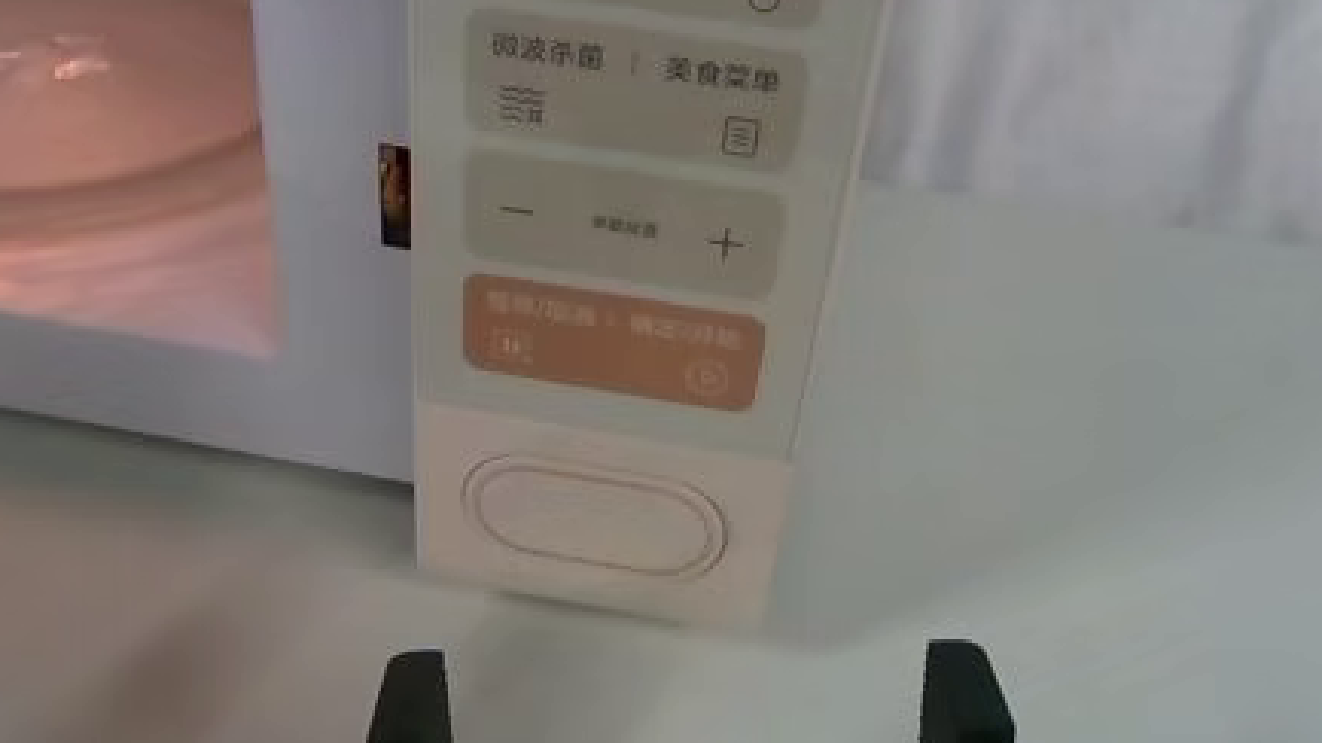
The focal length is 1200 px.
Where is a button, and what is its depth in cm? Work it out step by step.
Location: (592, 525)
Endpoints: (464, 496), (725, 541)
Apparent size = sqrt((725 - 464)^2 + (541 - 496)^2) = 265 px
Real size: about 5.8 cm
Distance = focal length * real size / apparent size = 1200 * 5.8 / 265 = 26.3 cm
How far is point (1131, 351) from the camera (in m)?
0.42
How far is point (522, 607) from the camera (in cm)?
29.4
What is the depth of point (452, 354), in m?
0.24
